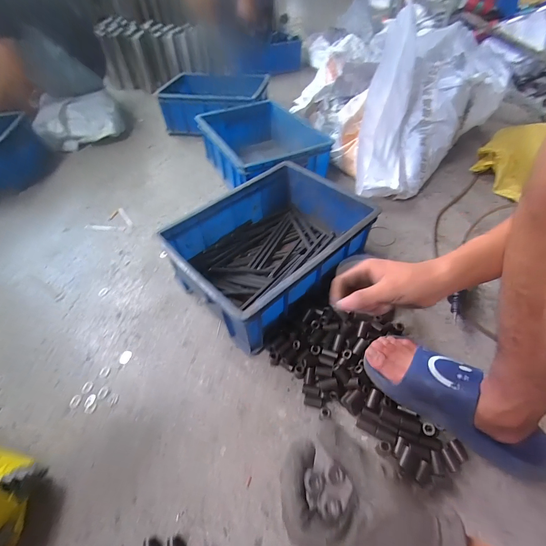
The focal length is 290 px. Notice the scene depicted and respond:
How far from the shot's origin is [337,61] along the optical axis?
1.061 metres

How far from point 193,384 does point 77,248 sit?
0.529m

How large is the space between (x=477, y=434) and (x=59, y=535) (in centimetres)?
61.8

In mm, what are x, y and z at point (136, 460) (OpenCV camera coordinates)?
(-217, 300, 458)

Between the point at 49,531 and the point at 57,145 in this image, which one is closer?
the point at 49,531

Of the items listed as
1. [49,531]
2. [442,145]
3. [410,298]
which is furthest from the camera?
[442,145]

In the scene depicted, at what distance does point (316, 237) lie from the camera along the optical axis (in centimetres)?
72.2

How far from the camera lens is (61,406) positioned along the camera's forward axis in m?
0.513

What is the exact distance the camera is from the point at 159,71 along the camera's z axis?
1.601 metres

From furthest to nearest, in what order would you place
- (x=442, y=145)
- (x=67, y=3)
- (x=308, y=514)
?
1. (x=67, y=3)
2. (x=442, y=145)
3. (x=308, y=514)

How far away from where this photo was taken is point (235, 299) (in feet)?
2.102

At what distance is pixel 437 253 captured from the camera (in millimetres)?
723

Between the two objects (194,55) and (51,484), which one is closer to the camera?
(51,484)

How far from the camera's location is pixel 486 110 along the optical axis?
1.030 meters

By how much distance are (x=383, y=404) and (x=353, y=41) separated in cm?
114.3

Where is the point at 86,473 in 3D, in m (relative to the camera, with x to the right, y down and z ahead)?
(-0.290, 0.312, 0.447)

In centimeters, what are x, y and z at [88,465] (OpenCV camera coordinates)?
(-29.2, 30.4, 45.2)

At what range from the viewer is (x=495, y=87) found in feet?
3.217

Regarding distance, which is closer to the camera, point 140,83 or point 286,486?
point 286,486

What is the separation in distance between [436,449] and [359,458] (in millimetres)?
284

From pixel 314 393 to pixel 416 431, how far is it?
0.165 metres

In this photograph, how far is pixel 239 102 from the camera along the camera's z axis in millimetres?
1091

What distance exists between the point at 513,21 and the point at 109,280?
2.533 meters
